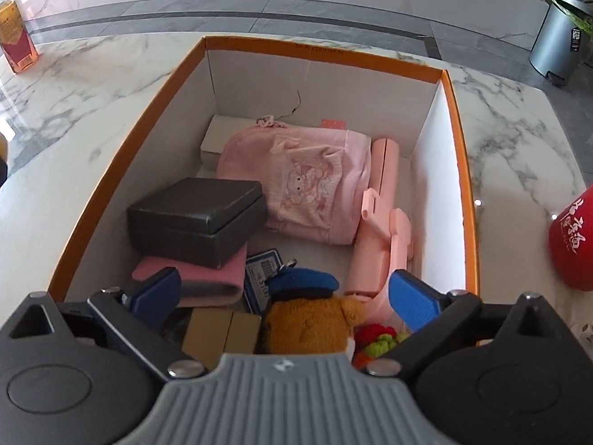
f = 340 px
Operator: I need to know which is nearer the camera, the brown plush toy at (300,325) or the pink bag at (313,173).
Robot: the brown plush toy
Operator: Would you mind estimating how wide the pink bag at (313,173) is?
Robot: 3.2 inches
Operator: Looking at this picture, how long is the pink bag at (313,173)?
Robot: 4.6 inches
